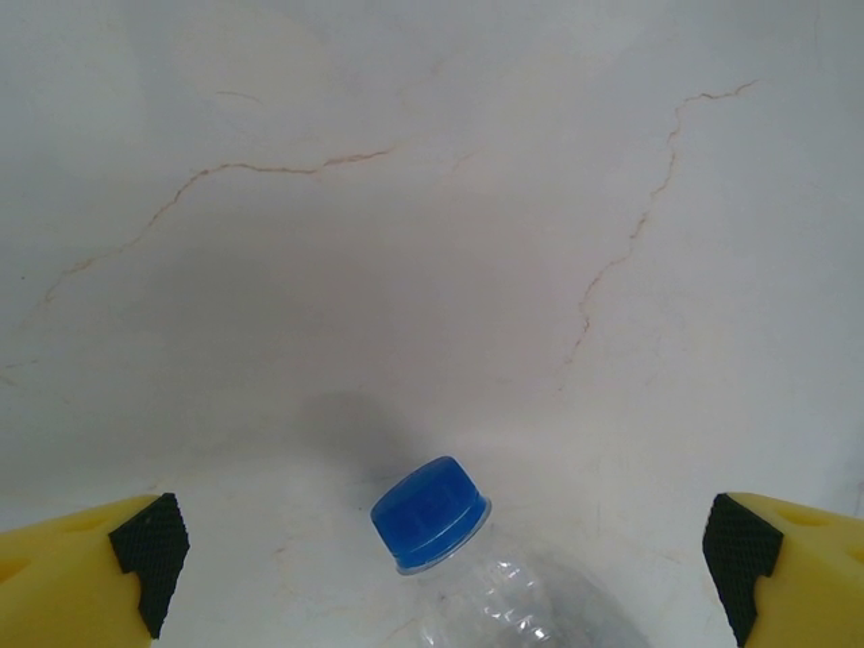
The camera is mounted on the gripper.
how should u move the fingers to reach the bottle seen at (481, 594) (side, height, depth)
In inches, please.
Right by 0.6 inches, down by 3.5 inches and forward by 2.1 inches
Teleop check — nudging the hand 3 inches forward, would it still be short of the blue cap seen at (436, 506)? Yes or no?
No
